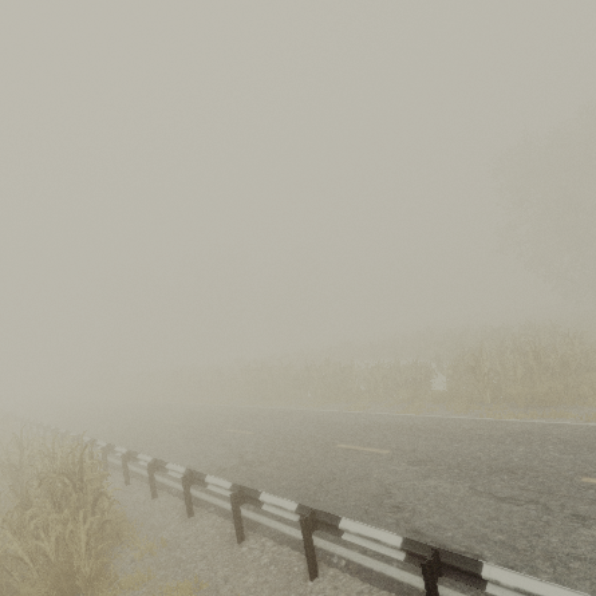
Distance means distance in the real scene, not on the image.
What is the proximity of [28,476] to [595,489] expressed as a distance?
12967 millimetres

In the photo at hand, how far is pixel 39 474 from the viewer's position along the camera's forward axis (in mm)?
8880

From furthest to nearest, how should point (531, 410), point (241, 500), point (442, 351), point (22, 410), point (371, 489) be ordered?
1. point (22, 410)
2. point (442, 351)
3. point (531, 410)
4. point (371, 489)
5. point (241, 500)

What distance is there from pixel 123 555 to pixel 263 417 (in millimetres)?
9685

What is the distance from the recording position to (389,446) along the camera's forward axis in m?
10.7

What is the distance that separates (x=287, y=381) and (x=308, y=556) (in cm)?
1722

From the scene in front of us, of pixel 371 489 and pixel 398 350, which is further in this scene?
pixel 398 350

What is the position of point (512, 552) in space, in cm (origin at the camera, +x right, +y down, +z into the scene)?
(282, 337, 561)

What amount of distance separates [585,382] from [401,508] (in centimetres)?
1040

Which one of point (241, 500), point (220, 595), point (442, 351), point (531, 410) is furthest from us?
point (442, 351)

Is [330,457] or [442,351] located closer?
[330,457]

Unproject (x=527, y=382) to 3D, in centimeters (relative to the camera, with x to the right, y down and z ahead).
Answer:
(762, 284, 1426)

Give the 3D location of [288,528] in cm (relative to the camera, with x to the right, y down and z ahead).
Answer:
(-17, 409, 751)

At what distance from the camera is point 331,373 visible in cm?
2134

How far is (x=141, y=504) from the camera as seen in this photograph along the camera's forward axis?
10.5 metres

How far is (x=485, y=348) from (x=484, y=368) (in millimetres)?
5558

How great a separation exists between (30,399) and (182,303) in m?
24.5

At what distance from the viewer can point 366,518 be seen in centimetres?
725

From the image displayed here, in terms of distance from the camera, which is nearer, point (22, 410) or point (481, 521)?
point (481, 521)

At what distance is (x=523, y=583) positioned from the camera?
408cm

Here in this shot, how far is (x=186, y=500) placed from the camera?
29.8ft
